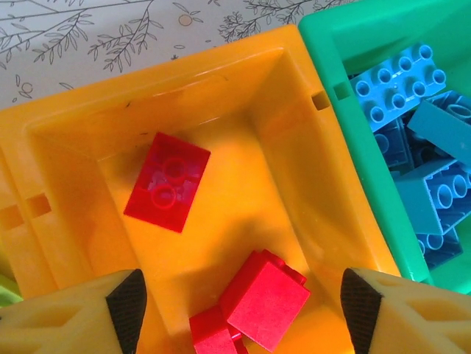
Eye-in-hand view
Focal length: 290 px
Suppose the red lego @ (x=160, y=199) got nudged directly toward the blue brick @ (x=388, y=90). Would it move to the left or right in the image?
right

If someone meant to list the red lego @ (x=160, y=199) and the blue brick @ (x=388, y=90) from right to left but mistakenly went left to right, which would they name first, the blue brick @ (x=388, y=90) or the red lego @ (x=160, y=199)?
the red lego

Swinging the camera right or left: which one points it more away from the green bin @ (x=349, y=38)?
left

